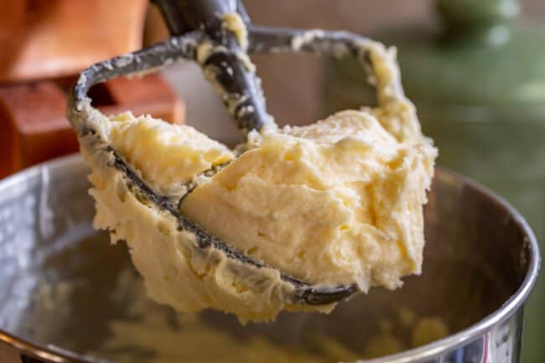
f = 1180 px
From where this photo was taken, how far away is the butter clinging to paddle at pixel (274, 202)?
Maybe 43.3 cm.

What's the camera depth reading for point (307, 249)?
Looks like 43.6 cm.

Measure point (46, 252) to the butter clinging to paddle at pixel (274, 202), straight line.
Close to 16.5 cm.

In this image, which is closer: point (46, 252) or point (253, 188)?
point (253, 188)

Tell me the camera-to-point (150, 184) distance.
I'd estimate 44.1 cm.

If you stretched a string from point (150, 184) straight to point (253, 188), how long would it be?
Looks like 4.0 cm.

